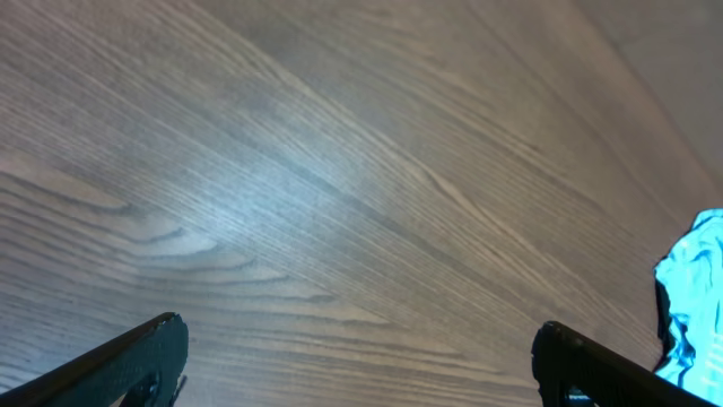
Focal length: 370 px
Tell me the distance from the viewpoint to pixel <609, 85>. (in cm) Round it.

58 centimetres.

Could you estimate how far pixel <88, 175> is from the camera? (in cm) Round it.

25 centimetres.

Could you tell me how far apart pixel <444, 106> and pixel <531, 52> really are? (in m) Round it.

0.18 metres.

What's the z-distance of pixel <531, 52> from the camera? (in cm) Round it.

49 centimetres.

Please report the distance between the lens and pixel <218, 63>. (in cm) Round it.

30 centimetres.

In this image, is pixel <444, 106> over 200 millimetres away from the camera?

Yes.

